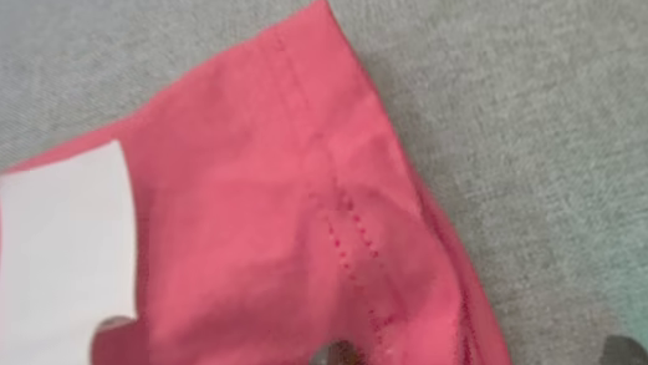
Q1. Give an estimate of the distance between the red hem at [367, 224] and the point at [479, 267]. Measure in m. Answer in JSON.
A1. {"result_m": 0.021}

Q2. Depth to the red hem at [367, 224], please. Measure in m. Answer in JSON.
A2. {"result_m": 0.105}

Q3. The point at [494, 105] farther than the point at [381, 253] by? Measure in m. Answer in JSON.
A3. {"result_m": 0.022}

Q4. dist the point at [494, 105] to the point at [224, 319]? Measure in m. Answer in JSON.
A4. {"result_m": 0.066}

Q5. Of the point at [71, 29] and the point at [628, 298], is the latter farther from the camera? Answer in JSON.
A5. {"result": false}

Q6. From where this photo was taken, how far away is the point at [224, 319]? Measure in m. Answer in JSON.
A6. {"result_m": 0.105}

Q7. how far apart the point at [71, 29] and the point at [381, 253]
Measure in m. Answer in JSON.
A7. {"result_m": 0.145}

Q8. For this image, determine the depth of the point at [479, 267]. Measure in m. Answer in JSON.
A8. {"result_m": 0.105}

